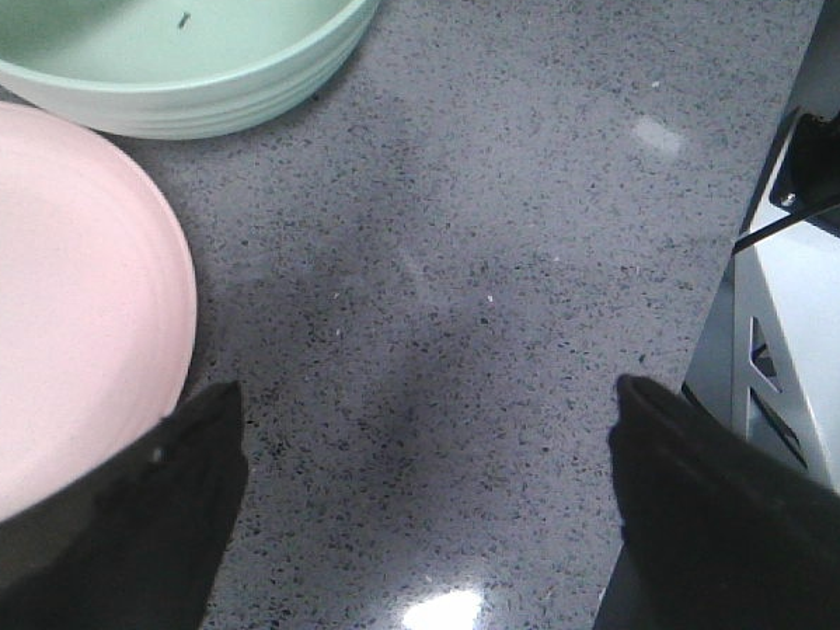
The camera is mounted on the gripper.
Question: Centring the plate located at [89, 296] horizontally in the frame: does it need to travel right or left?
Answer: Right

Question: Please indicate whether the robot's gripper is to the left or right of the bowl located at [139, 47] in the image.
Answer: Right

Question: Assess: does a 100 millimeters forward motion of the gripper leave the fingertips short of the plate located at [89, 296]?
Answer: Yep

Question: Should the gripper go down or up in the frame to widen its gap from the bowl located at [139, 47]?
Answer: Down

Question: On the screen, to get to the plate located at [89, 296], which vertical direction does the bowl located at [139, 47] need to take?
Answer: Down

